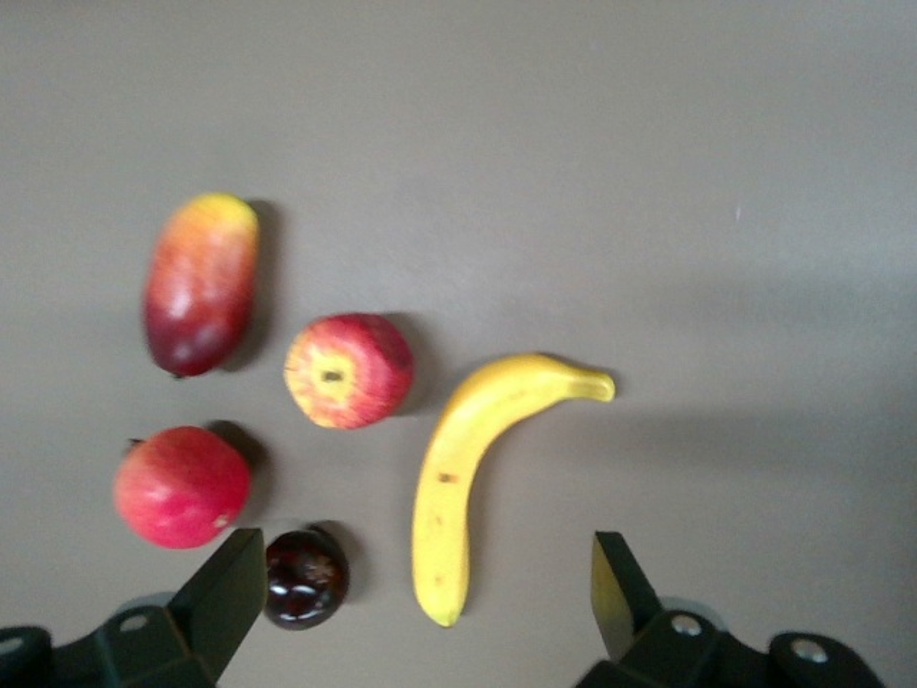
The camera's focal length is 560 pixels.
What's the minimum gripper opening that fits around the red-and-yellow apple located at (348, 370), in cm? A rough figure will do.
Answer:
Roughly 7 centimeters.
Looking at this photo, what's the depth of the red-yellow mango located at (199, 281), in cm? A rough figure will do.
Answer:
Roughly 33 centimeters.
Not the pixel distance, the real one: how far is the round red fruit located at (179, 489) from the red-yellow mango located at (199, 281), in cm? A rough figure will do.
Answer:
Roughly 13 centimeters.
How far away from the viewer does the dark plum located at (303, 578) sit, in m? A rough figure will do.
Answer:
Roughly 0.34 meters.
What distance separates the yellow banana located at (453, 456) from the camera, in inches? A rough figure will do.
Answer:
Roughly 13 inches.
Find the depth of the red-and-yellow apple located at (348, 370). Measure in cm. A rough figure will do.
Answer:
Roughly 31 centimeters.
